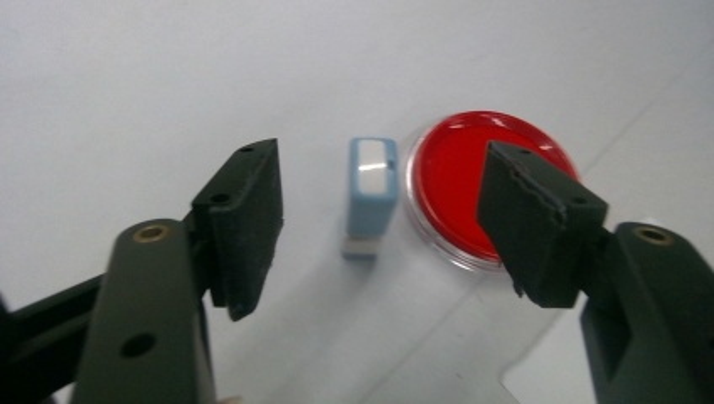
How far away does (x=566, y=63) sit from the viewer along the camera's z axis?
0.714ft

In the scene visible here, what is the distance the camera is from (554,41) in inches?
8.87

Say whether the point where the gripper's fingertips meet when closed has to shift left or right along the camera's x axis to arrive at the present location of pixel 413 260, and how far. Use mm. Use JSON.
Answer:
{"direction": "right", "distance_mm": 19}

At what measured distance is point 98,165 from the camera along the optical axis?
0.167 m

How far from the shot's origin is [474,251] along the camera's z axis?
5.73 inches

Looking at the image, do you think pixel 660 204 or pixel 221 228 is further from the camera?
pixel 660 204

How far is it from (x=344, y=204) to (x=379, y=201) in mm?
44

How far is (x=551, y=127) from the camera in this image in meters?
0.195

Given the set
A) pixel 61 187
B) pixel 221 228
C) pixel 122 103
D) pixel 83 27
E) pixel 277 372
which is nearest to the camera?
pixel 221 228

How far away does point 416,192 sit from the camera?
0.155 m

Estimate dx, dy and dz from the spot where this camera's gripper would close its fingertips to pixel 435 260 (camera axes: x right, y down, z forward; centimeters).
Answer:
(2.9, 3.0, 5.1)

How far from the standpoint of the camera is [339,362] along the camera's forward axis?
138 mm

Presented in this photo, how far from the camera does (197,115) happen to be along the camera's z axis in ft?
0.600

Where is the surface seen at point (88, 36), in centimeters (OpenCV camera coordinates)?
(-14.9, -9.2, 20.0)

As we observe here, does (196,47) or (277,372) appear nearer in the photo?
(277,372)

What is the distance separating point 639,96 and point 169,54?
0.267m

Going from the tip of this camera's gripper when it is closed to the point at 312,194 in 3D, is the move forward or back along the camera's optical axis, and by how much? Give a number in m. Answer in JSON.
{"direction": "forward", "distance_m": 0.060}

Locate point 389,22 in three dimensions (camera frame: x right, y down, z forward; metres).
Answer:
(0.020, -0.109, 0.222)

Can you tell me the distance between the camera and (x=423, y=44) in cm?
21.6

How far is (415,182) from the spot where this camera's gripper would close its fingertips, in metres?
0.053

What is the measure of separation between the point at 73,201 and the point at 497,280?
0.187 m

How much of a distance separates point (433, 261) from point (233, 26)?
17.4 centimetres

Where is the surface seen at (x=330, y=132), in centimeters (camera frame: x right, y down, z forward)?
(-1.3, -3.5, 18.4)

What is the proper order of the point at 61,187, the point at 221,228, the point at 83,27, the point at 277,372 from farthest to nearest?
the point at 83,27 > the point at 61,187 > the point at 277,372 > the point at 221,228

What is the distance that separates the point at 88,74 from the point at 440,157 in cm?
18.5
